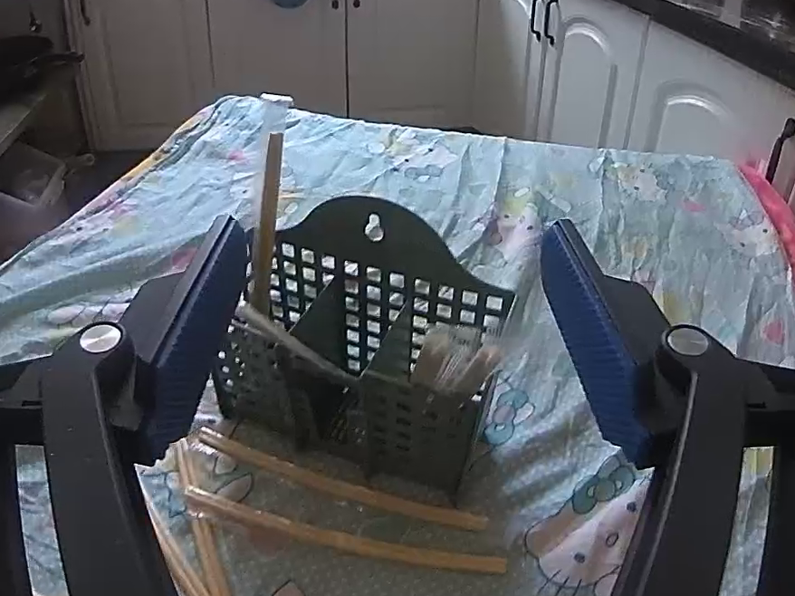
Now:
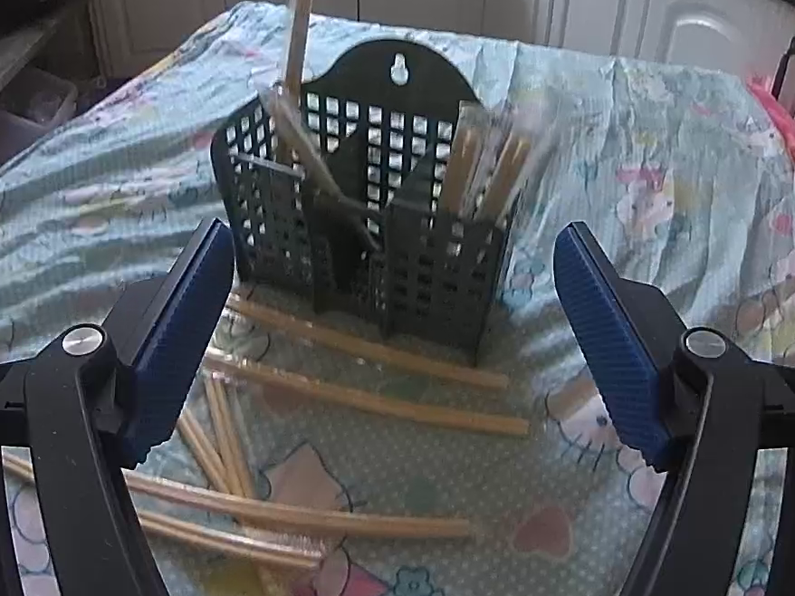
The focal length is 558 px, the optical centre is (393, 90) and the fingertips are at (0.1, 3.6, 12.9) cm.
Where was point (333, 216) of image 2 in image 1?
[311, 374]
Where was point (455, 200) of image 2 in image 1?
[430, 377]
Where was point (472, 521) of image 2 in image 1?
out of view
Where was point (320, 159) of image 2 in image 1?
[295, 323]
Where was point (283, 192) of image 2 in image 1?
[260, 352]
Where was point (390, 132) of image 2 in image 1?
[367, 285]
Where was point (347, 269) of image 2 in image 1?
[327, 413]
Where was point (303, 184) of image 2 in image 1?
[278, 349]
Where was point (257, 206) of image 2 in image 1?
[235, 356]
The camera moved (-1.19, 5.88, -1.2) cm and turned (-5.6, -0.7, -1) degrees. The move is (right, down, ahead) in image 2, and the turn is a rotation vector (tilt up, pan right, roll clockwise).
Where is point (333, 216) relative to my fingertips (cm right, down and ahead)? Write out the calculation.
Match in image 1: (311, 374)
Lens distortion: too large to triangulate
Depth: about 30.1 cm
Right of the camera = (x - centre x) * depth / focal length = (333 - 393) * 30.1 / 558 = -3.2 cm
Down from the camera = (y - centre y) * depth / focal length = (216 - 90) * 30.1 / 558 = 6.8 cm
From the fingertips = (right, down, depth) - fingertips = (-3.2, 6.8, 30.1) - (0.1, 3.6, 12.9) = (-3.3, 3.2, 17.2) cm
Is that point where the fingertips would close? no
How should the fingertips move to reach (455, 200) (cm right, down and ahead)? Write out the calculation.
Match in image 1: (430, 377)
Lens distortion: too large to triangulate
Depth: about 25.3 cm
Right of the camera = (x - centre x) * depth / focal length = (455 - 393) * 25.3 / 558 = 2.8 cm
Down from the camera = (y - centre y) * depth / focal length = (200 - 90) * 25.3 / 558 = 5.0 cm
From the fingertips = (right, down, depth) - fingertips = (2.8, 5.0, 25.3) - (0.1, 3.6, 12.9) = (2.7, 1.4, 12.4) cm
Is that point where the fingertips would close? no
